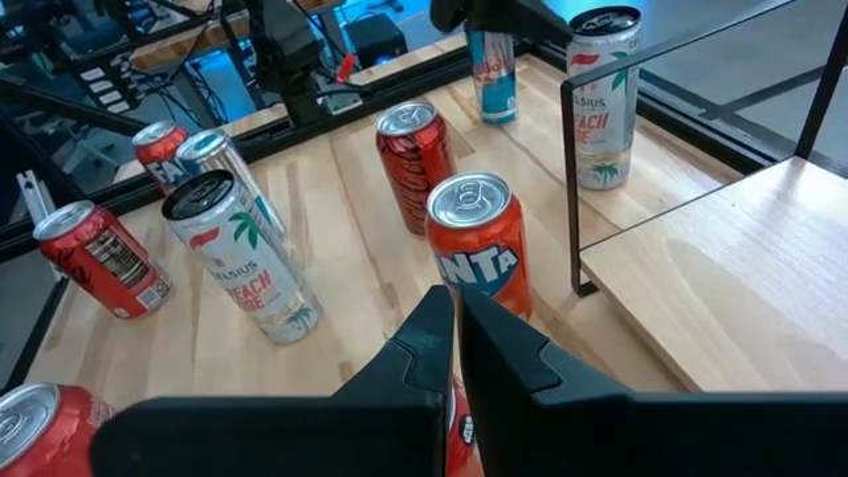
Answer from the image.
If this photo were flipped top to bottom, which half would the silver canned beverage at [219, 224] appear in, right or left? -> Left
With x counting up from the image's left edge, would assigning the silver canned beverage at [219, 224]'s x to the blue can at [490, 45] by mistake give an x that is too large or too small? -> Too small
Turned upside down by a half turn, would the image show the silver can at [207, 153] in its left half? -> No
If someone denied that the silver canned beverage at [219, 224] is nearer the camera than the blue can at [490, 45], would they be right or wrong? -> Wrong
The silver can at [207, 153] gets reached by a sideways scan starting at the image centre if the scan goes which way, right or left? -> Left
